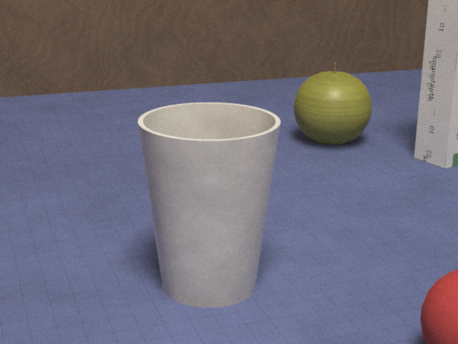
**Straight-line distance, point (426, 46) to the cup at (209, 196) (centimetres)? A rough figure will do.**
They're about 37 cm apart.

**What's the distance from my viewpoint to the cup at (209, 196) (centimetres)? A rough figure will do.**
It's 47 cm away.

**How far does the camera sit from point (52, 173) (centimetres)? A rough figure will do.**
It's about 74 cm away.

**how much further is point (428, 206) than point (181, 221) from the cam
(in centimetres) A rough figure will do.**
19 cm.

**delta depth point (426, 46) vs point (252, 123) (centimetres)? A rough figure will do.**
Looks like 23 cm.

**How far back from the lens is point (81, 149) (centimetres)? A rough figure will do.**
Its depth is about 81 cm.

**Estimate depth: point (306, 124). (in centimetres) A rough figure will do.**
Estimated at 81 cm.

